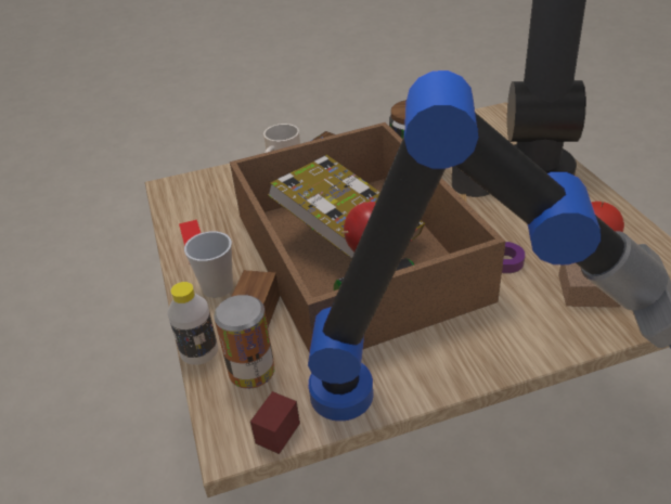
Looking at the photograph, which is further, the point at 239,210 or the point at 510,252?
the point at 239,210

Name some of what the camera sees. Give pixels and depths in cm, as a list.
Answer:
- cup (213, 270): 102.0 cm
- can (245, 340): 85.2 cm
- bottle (192, 325): 90.9 cm
- block (275, 422): 81.3 cm

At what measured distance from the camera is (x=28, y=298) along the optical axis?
2.123m

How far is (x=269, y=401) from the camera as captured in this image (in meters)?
0.838

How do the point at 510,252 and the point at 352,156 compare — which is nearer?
the point at 510,252

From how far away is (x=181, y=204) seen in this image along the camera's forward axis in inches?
50.39

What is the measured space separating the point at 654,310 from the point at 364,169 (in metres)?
0.677

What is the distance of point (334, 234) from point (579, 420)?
955 mm

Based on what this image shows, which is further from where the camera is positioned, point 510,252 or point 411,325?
point 510,252

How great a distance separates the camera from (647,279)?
26.74 inches

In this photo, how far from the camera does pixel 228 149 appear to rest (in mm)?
2784

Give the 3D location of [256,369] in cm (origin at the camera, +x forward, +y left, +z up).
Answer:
(89.0, 10.6, -15.7)

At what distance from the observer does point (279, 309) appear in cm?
103.5

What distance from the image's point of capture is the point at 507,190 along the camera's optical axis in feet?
2.059

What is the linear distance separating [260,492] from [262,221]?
0.801 metres

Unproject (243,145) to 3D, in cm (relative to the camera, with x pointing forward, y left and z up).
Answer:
(279.7, 38.8, 44.8)

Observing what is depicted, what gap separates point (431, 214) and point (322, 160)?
213mm

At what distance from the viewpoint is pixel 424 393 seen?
2.918ft
